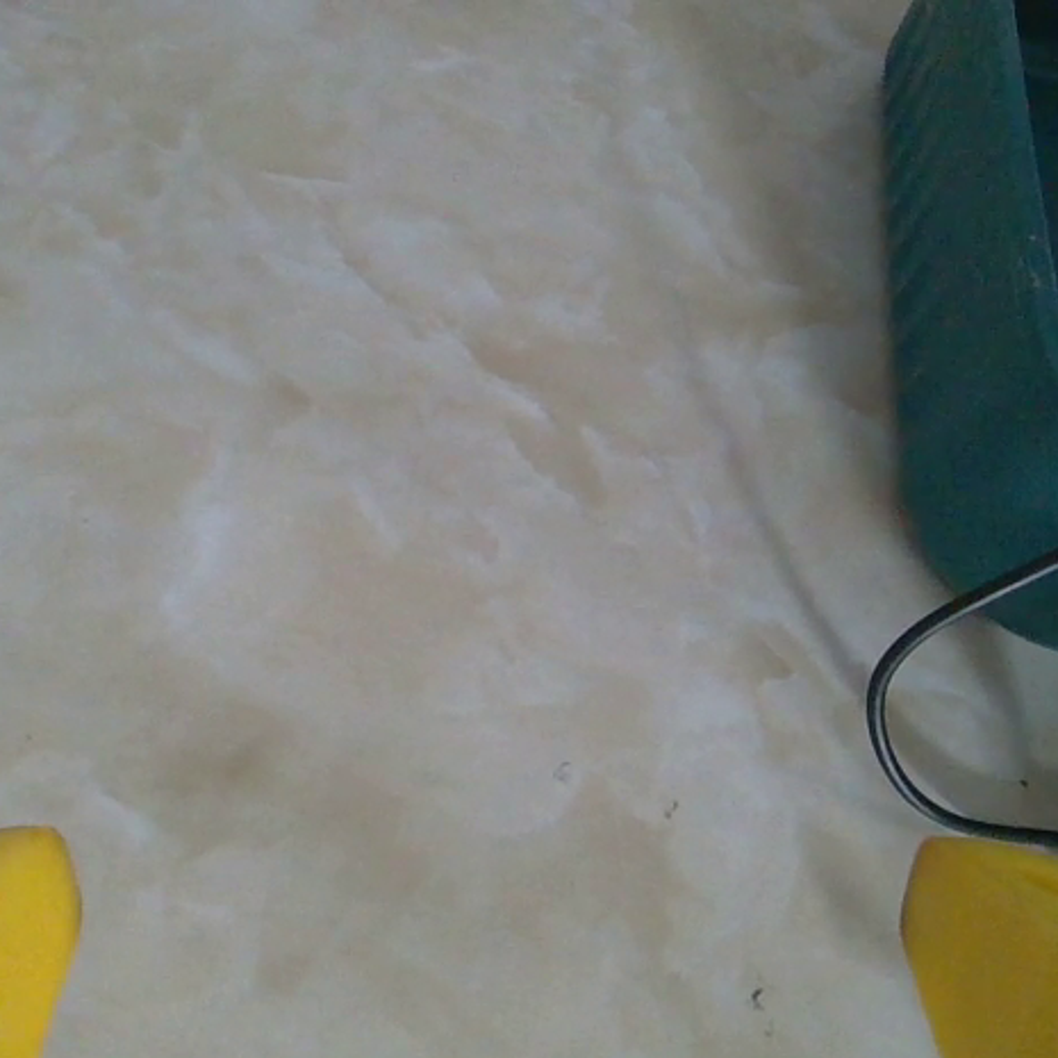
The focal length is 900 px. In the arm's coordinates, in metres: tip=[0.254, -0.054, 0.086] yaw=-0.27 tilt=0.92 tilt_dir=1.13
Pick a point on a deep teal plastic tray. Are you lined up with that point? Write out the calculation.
Deep teal plastic tray: pixel (1056, 130)
Where the gripper would land, going straight down: (399, 923)
Offset right in the image ~ 0.201 m
Offset up in the image ~ 0.238 m
Image right, in the arm's axes = (cos(yaw), sin(yaw)) = (cos(-0.27), sin(-0.27)) = (0.964, -0.267)
Image up, in the arm's axes = (-sin(yaw), cos(yaw)) = (0.267, 0.964)
Move = offset right * image right + offset up * image up = 0.201 * (0.964, -0.267) + 0.238 * (0.267, 0.964) = (0.257, 0.176) m
Target = tip + move = (0.254, -0.054) + (0.257, 0.176) = (0.511, 0.122) m
Length of the move = sqrt(0.257**2 + 0.176**2) = 0.311 m
Lined up (within 0.02 m)? 0.311 >= 0.02, so no
